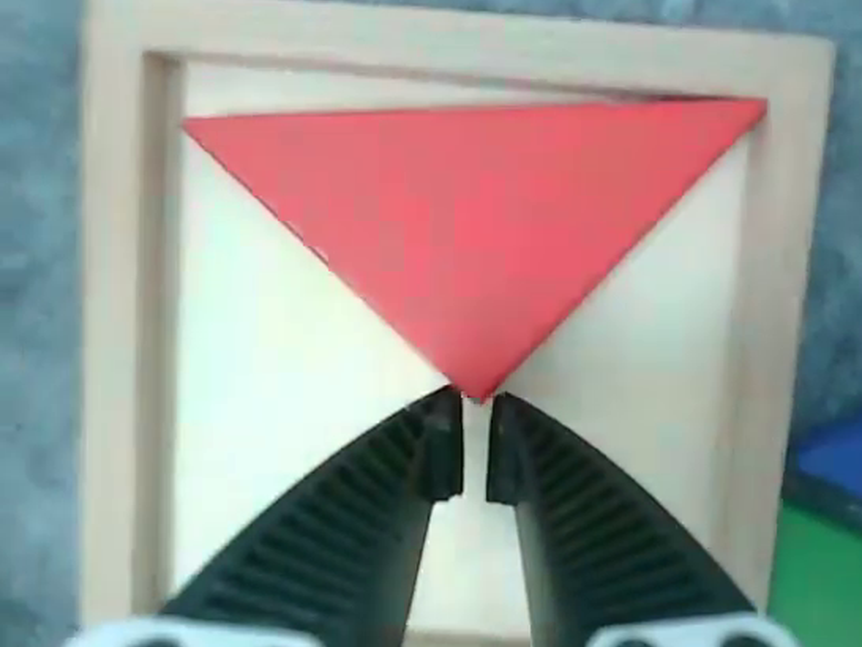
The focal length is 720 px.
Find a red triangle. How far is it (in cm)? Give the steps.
Location: (471, 221)
Edges: (474, 109), (484, 398)
Size in pixels = √((484 - 474)² + (398 - 109)²) = 289 px
Physical size ≈ 5.1 cm
Distance = focal length × physical size / size in pixels = 720 × 5.1 / 289 = 12.7 cm
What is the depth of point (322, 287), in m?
0.132
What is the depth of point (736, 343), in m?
0.129
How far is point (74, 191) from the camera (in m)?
0.132
